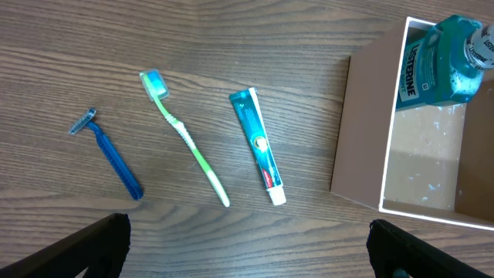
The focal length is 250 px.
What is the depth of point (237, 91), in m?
0.316
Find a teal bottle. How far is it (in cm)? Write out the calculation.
Position in the image: (448, 58)
Edges: (444, 20), (444, 105)
Span in the image = 105 - 20 = 85 px
True span ≈ 7.5 cm
Depth = focal length * true span / span in the image = 250 * 7.5 / 85 = 22.1 cm
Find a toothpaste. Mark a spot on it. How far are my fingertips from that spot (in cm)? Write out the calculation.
Where the fingertips would meet: at (245, 228), depth ≈ 9.5 cm
Toothpaste: at (244, 99), depth ≈ 30.8 cm
Ahead = object depth - fingertip depth = 30.8 - 9.5 = 21.3 cm
Right of the fingertips ≈ -0.3 cm
Down from the fingertips ≈ -8.3 cm
Straight-line distance = sqrt(ahead^2 + right^2 + down^2) = sqrt(21.3^2 + (-0.3)^2 + (-8.3)^2) = 22.9 cm
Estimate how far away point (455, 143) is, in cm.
34.7
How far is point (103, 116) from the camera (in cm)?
29.5
